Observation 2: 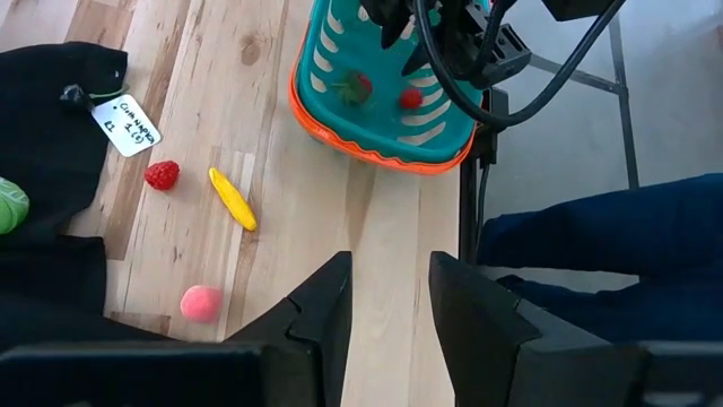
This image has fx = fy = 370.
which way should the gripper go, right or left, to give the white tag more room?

right

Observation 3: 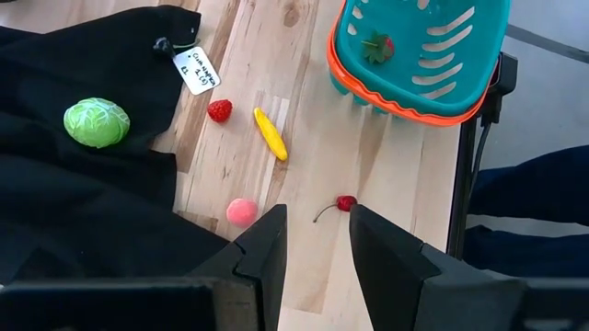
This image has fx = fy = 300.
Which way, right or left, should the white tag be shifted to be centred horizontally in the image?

right

